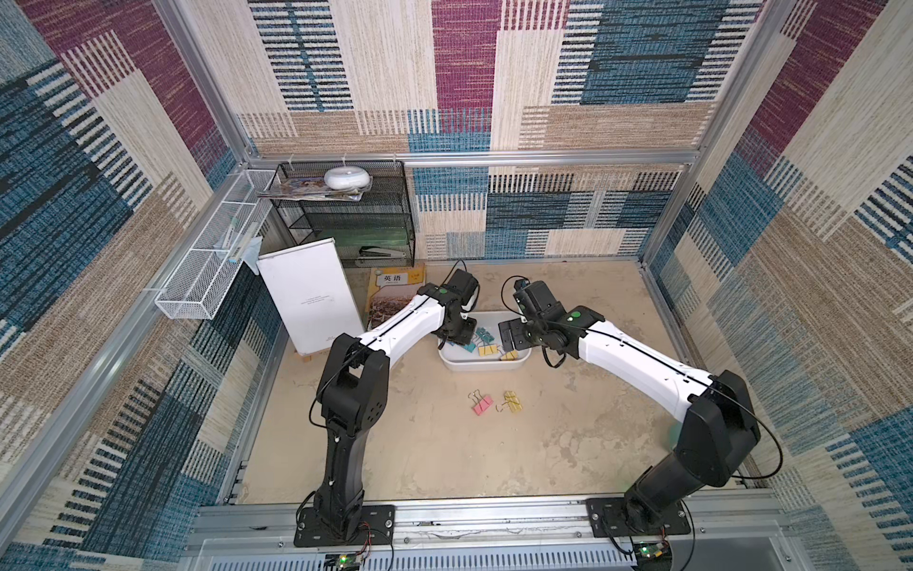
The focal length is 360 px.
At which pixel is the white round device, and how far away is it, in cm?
(347, 178), 88.1 cm
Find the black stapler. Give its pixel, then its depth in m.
(368, 250), 1.124 m
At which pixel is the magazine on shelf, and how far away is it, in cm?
(315, 189), 91.7 cm
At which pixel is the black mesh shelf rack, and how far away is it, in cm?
(374, 231), 111.5 cm
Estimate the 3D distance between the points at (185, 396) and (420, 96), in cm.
82.8
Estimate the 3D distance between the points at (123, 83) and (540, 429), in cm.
106.4
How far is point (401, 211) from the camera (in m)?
1.11
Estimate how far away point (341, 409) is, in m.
0.54
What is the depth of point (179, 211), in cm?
73.7
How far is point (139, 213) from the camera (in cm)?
64.0
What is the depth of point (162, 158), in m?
0.70
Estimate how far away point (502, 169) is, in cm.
101.7
